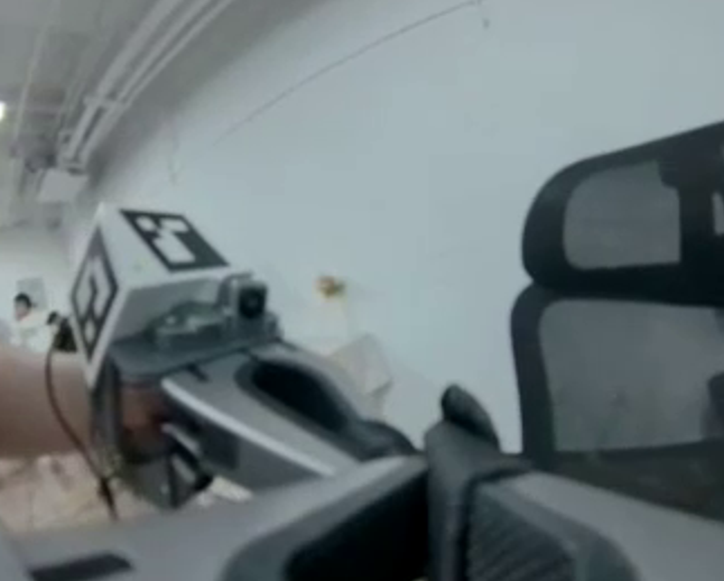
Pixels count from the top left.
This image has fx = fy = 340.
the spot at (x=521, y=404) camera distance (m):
0.43
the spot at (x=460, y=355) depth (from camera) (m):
1.46
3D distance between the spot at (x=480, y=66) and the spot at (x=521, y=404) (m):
1.39
